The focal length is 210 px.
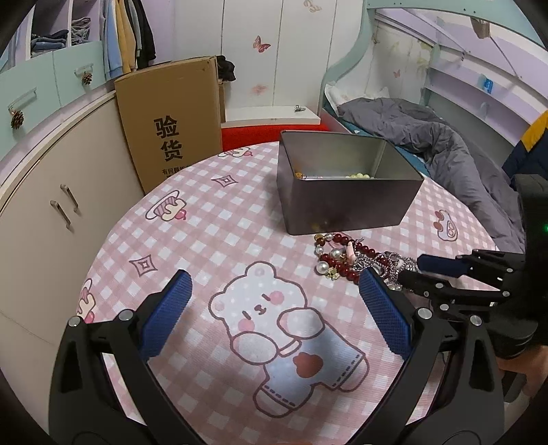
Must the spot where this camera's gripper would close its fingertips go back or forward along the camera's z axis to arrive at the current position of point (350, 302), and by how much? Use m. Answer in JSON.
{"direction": "forward", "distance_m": 0.027}

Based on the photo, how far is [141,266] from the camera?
0.166m

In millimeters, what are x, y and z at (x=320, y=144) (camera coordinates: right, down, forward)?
(53, -79, 239)

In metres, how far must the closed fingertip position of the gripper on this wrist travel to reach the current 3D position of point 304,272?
0.057

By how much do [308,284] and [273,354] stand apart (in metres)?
0.066

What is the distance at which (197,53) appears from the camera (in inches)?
41.97

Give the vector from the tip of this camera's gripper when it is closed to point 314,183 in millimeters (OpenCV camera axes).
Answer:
(31, -57, 33)

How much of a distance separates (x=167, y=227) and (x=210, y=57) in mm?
842

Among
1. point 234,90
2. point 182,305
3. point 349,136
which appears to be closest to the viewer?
point 182,305

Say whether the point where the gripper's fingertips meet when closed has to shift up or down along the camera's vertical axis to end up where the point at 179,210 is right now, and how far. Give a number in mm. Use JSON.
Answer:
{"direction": "up", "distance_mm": 36}

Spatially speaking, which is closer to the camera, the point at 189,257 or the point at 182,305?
the point at 182,305

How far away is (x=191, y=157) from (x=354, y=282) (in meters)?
0.928

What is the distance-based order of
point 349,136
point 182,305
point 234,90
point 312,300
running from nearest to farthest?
point 182,305 < point 312,300 < point 349,136 < point 234,90

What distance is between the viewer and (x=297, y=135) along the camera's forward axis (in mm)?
228

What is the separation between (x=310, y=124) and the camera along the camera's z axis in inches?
51.83

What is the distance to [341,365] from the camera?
0.391 ft

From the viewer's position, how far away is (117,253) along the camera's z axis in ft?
0.566

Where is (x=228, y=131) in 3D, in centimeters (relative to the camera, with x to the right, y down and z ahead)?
(-28.5, -48.2, 119.9)

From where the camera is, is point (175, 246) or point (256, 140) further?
point (256, 140)

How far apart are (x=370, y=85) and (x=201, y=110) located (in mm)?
1443

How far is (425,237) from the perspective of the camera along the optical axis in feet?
0.689

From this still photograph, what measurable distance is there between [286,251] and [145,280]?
0.135m

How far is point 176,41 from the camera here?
0.958 meters

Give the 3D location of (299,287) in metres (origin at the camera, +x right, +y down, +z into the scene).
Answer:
(0.020, 0.063, 0.168)

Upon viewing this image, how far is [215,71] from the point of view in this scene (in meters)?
0.738

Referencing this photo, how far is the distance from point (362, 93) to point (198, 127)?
1389 millimetres

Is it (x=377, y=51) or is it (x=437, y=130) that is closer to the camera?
(x=437, y=130)
